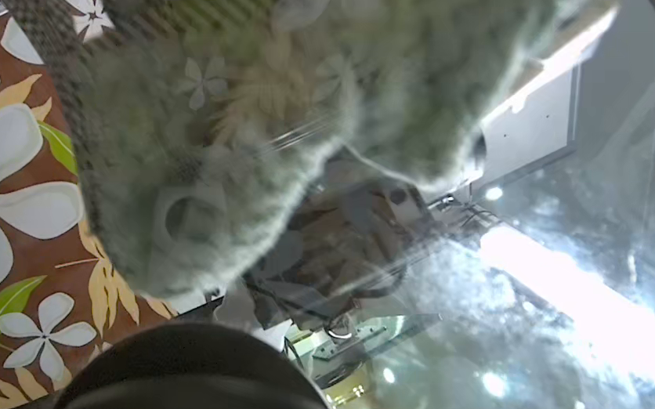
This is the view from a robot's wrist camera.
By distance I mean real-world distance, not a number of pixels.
- Let me check the distance from the point at (76, 341) to the point at (112, 140).
- 0.743 meters
- Is the point at (439, 63) nearer the camera than the point at (76, 341), or is it the reverse?
- the point at (439, 63)
- Distance between the point at (124, 255) and the point at (472, 133) please
- 0.091 meters
